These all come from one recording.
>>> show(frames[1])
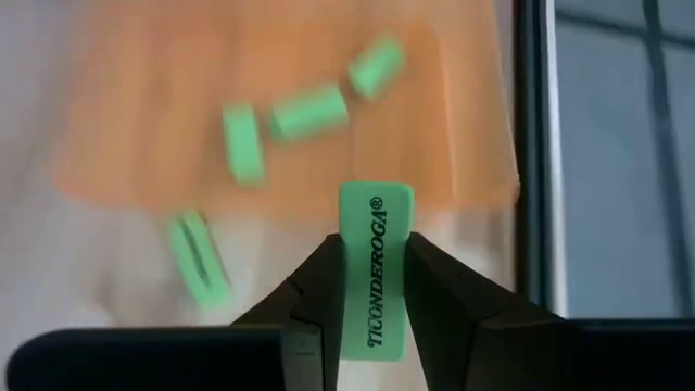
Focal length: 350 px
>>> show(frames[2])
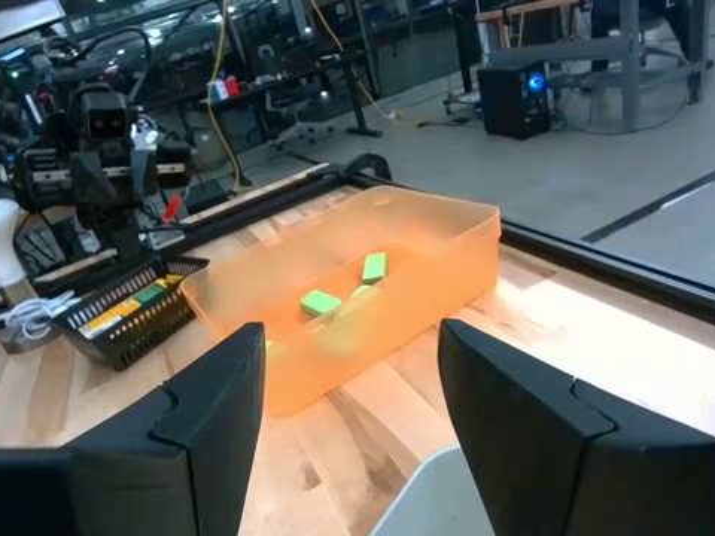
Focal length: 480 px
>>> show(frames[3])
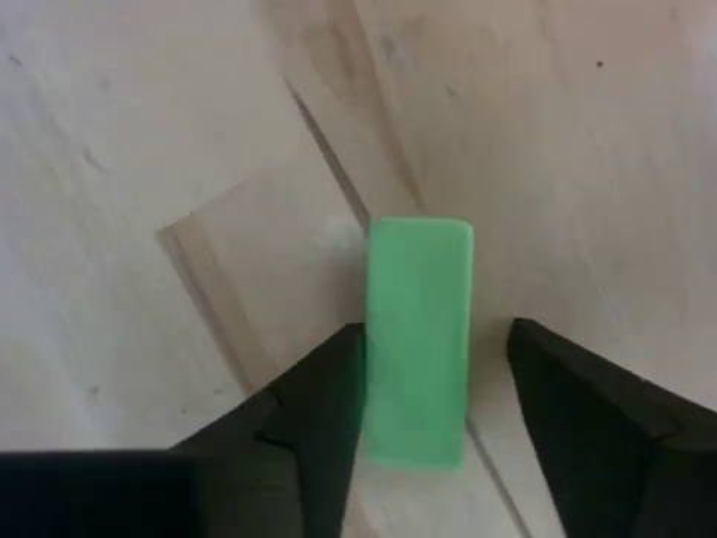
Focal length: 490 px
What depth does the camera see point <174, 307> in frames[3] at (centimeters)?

Maybe 11 cm.

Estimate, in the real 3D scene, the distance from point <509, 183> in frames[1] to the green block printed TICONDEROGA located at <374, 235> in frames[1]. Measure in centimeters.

Straight line: 22 cm.

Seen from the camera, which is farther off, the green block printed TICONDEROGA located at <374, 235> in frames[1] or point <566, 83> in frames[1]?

That would be point <566, 83> in frames[1].

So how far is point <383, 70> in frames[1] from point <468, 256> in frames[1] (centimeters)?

The distance is about 15 cm.

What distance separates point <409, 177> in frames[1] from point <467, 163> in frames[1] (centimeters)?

Looks like 5 cm.

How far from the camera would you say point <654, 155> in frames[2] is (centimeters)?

Around 270 cm.

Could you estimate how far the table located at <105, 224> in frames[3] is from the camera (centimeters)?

Estimated at 11 cm.

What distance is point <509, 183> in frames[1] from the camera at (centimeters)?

It's roughly 28 cm from the lens.

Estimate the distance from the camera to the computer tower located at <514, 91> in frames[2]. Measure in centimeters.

Somewhere near 336 cm.

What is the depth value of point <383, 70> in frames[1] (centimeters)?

27 cm, roughly.

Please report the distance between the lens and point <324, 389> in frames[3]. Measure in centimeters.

Close to 8 cm.

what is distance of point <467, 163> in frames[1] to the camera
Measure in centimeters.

28 cm or so.

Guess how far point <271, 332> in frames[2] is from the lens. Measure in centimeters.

47 cm from the camera.

